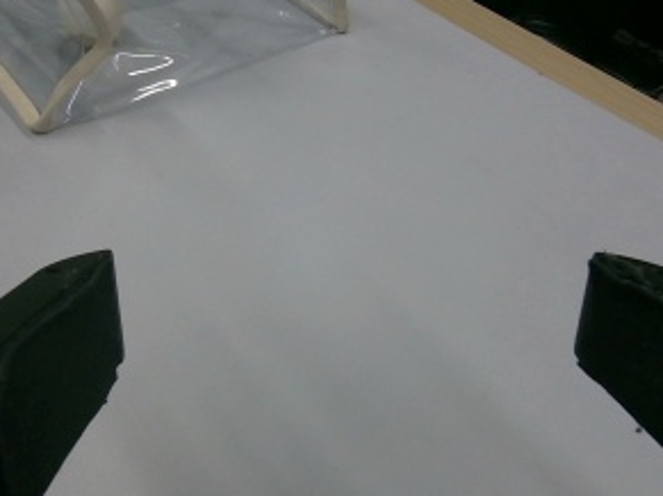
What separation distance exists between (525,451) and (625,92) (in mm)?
357

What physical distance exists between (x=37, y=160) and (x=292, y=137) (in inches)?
5.74

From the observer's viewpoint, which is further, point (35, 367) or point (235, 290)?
point (235, 290)

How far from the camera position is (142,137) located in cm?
28.7

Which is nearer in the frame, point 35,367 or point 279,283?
point 35,367

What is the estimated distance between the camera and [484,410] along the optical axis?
8.42 inches

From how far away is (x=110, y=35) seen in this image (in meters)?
0.262

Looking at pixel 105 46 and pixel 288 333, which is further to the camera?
pixel 105 46

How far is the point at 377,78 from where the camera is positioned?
35.8 centimetres

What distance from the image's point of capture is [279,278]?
0.239 metres

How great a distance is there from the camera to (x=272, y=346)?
0.217 metres

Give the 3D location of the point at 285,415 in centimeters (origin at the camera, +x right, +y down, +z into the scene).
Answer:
(-1.8, 6.7, 19.9)

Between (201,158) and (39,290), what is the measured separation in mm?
222

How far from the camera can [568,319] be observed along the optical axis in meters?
0.249

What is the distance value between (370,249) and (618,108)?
290 mm

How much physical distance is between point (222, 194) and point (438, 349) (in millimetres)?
138

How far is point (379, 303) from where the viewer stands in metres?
0.239

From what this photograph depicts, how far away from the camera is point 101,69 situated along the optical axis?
0.321m

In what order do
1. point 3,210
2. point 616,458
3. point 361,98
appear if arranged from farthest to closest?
point 361,98 → point 3,210 → point 616,458

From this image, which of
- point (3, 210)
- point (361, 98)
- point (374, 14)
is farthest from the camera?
point (374, 14)

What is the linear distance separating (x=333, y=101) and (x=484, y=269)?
0.153 meters

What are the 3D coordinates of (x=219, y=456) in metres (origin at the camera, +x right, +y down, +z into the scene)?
(-0.042, 0.079, 0.186)

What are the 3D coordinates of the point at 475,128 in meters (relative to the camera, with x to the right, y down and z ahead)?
(0.096, -0.081, 0.336)
